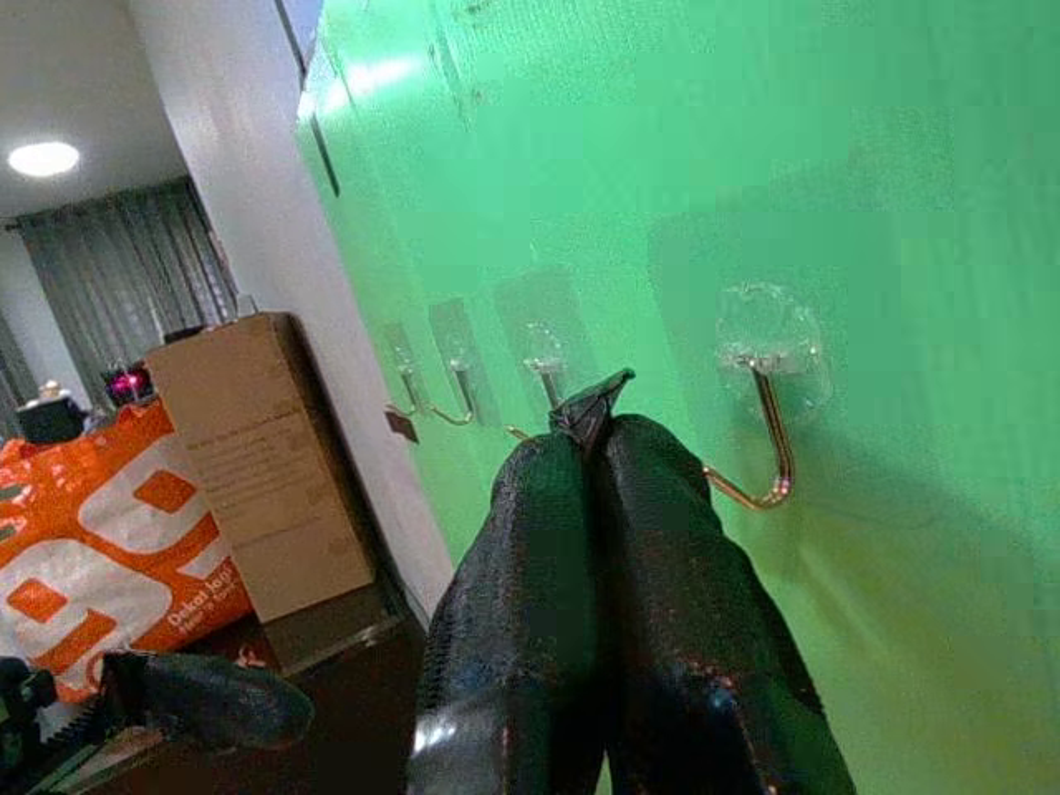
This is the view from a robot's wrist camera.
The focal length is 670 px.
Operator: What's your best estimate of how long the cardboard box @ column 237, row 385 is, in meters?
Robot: About 0.391 m.
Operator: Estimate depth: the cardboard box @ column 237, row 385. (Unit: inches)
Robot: About 34.2 in.
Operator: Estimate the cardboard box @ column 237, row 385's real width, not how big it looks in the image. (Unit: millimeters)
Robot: About 179 mm.
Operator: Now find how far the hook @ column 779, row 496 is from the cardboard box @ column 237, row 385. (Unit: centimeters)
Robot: About 86.2 cm.
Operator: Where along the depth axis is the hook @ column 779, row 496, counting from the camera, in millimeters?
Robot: About 120 mm.
